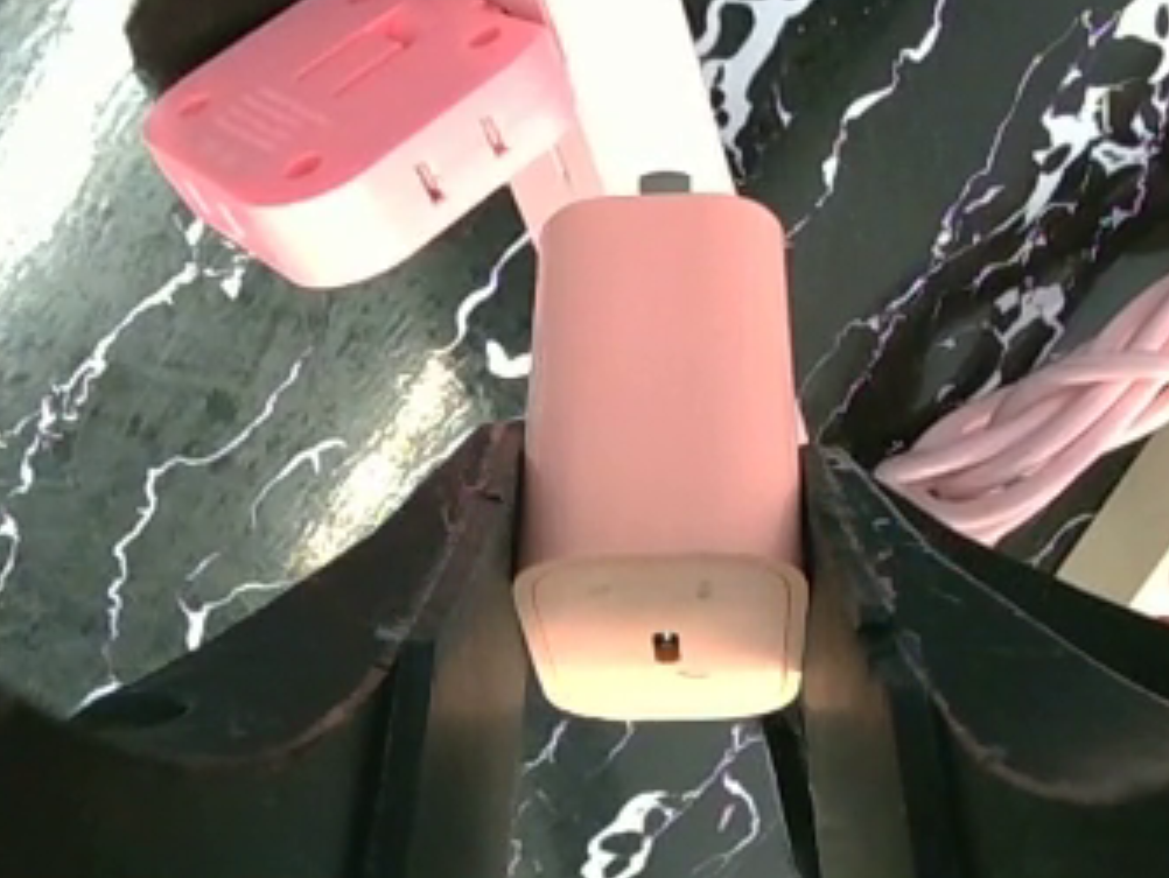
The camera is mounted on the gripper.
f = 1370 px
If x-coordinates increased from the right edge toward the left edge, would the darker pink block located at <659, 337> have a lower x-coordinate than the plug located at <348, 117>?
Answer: Yes.
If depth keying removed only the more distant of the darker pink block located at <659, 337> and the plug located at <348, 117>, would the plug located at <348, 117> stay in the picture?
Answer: No.
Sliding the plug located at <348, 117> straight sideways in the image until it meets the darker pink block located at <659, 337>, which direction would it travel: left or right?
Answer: Right.
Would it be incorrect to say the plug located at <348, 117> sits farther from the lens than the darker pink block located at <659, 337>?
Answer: No.
